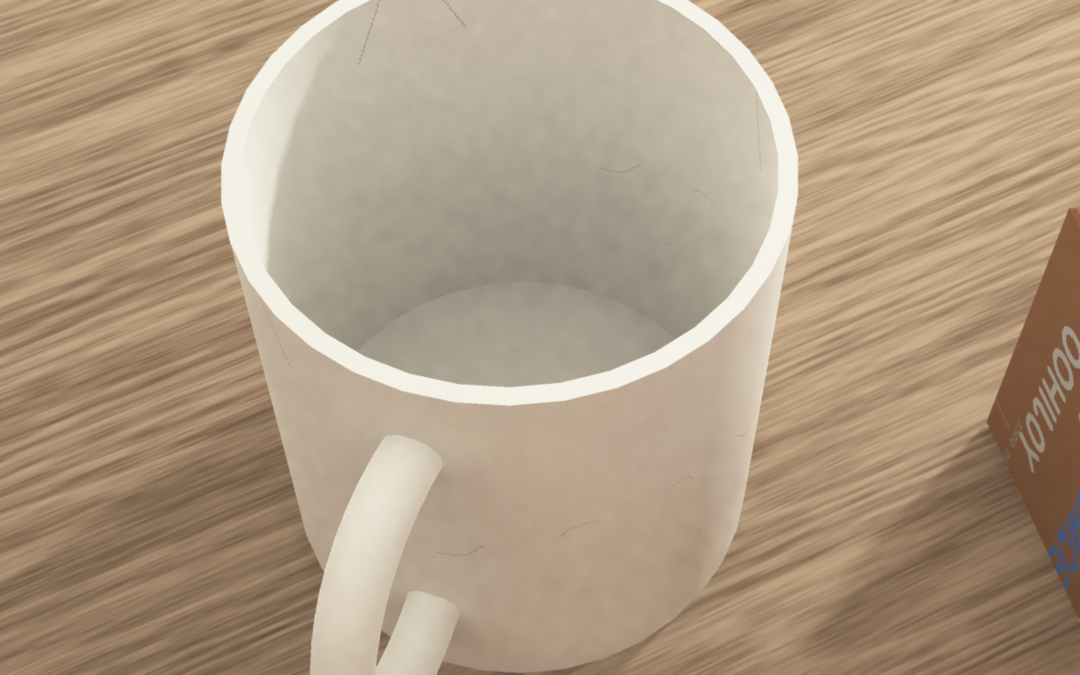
1. what is distance of point x=342, y=372 to the camera
(in m) Digits only.
0.257
2. Roughly how much farther back than point x=575, y=437 is point x=312, y=114? (in m) Digits only.
0.042
3. Who's closer to the camera, point x=79, y=84 or point x=664, y=10?
point x=664, y=10
4. Report the depth value at point x=72, y=211. (in m) Digits only.
0.391
5. At what distance from the camera does point x=378, y=18 appear? (in m) Digits only.
0.299
6. What's the length of the vector from point x=575, y=437 to point x=378, y=18? (in m) Digits only.
0.085
